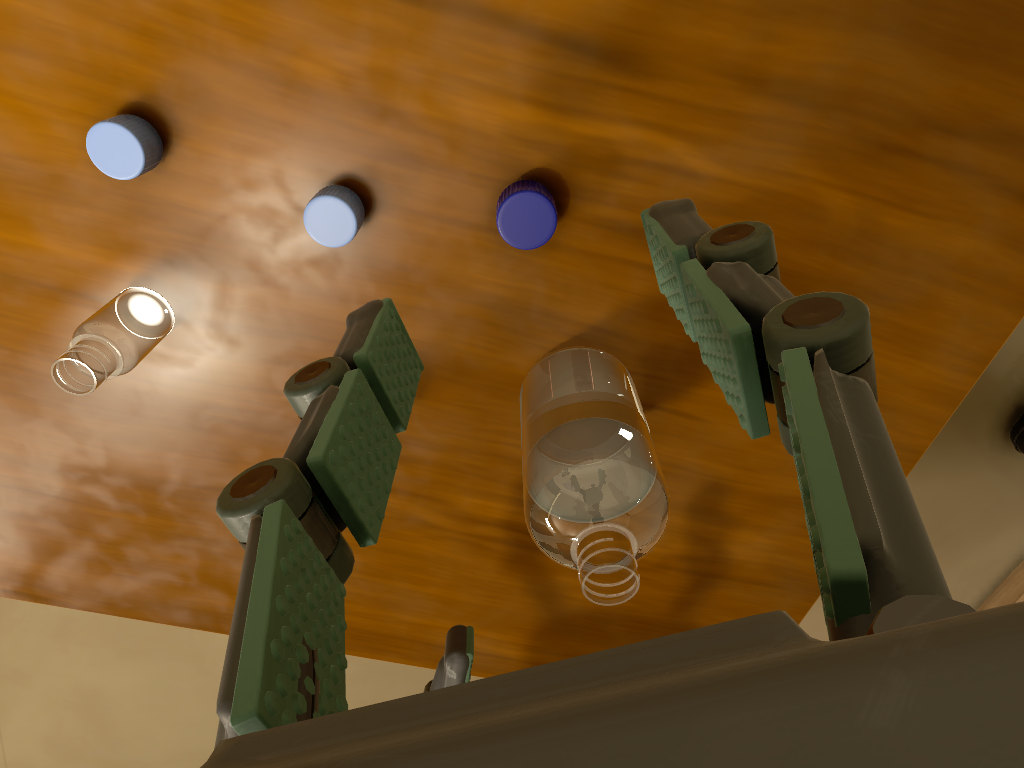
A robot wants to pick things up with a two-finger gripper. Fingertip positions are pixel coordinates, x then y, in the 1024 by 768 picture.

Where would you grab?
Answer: [[294, 180], [377, 244]]

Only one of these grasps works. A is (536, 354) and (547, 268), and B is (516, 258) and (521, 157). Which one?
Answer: B

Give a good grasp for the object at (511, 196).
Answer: [[472, 216], [578, 204]]

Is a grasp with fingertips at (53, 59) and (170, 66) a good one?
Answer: No

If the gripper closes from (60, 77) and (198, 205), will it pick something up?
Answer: Yes

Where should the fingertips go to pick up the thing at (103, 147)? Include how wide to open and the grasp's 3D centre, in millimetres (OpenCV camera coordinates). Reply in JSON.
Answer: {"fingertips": [[98, 90], [163, 194]], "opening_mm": 46, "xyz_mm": [-167, -105, 291]}

